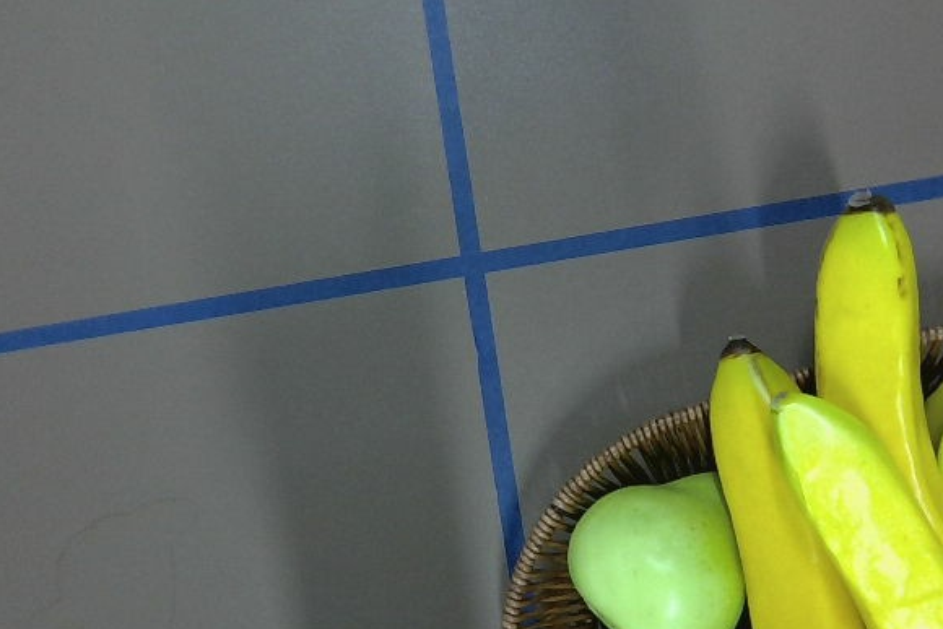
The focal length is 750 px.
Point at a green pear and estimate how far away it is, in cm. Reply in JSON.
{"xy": [652, 551], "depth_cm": 28.0}
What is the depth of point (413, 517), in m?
0.363
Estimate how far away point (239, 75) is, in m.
0.367
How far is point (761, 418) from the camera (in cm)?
27.2
